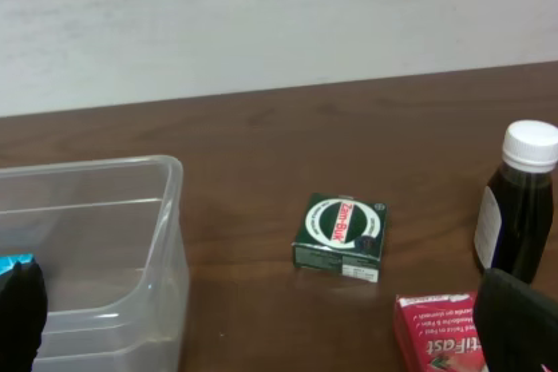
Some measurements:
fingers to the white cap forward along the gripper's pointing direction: 15.3 centimeters
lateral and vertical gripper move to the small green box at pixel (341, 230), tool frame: right 5.9 centimeters; down 12.1 centimeters
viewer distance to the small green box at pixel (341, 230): 32.1 centimeters
